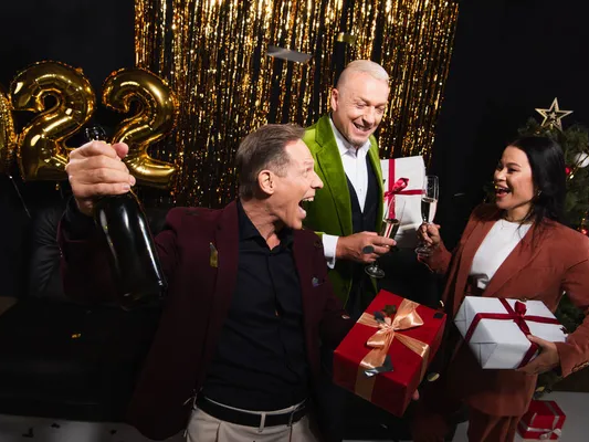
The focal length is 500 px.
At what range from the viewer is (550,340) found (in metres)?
1.83

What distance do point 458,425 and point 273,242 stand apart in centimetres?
226

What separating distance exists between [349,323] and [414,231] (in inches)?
43.9

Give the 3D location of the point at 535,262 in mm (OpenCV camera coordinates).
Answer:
(1016, 175, 2076)

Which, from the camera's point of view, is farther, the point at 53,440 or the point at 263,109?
the point at 263,109

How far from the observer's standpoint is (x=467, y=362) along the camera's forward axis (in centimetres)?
227

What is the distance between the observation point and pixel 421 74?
3913 mm

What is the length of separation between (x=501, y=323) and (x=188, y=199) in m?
2.77

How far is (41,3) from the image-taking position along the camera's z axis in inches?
136

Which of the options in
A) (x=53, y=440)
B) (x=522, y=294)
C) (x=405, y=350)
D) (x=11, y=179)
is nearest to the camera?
(x=405, y=350)

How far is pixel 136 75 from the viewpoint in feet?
11.0

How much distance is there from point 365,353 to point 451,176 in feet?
9.41

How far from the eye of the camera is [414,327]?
1.78 meters

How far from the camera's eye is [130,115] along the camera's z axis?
3.66 m

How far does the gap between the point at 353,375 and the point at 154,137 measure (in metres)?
2.44

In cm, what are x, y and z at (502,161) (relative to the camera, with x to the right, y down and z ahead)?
(94, -27, 224)

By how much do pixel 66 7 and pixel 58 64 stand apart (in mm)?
518

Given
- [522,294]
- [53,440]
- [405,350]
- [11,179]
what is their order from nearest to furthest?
[405,350], [522,294], [53,440], [11,179]

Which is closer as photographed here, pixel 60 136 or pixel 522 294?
pixel 522 294

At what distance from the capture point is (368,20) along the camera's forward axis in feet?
12.3

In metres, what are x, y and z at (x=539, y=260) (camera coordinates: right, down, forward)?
(1.03, 0.17, 2.07)

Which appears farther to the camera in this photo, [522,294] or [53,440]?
[53,440]

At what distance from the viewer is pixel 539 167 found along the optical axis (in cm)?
214
